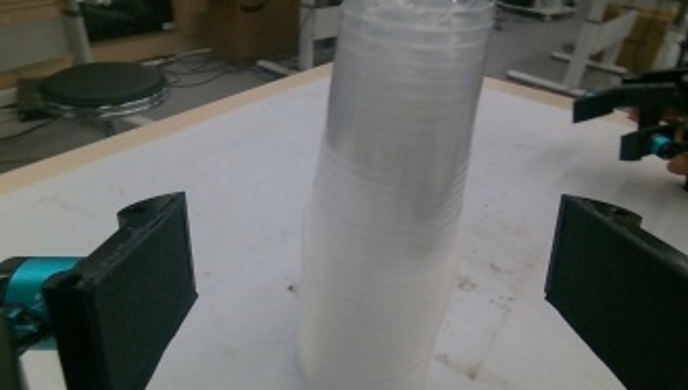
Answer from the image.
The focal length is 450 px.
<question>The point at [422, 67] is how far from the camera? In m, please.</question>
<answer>It's 0.139 m away.</answer>
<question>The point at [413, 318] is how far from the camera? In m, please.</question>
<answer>It's 0.188 m away.</answer>
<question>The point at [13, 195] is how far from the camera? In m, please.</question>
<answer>It's 0.351 m away.</answer>
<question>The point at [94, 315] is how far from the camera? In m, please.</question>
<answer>It's 0.064 m away.</answer>
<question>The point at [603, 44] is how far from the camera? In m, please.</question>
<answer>It's 2.505 m away.</answer>
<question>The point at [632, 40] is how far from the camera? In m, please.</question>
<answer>It's 2.815 m away.</answer>
